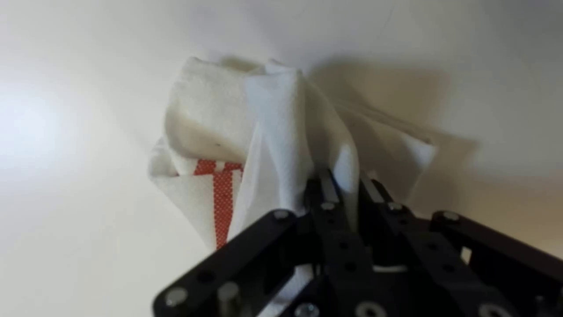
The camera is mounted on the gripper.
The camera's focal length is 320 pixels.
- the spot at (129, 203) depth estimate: 21 centimetres
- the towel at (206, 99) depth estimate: 17 centimetres
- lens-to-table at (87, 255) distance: 22 centimetres
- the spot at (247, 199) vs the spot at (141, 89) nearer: the spot at (247, 199)
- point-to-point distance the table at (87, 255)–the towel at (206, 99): 14 centimetres
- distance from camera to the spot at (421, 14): 17 centimetres
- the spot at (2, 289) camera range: 23 centimetres
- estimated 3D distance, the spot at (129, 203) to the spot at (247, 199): 9 centimetres
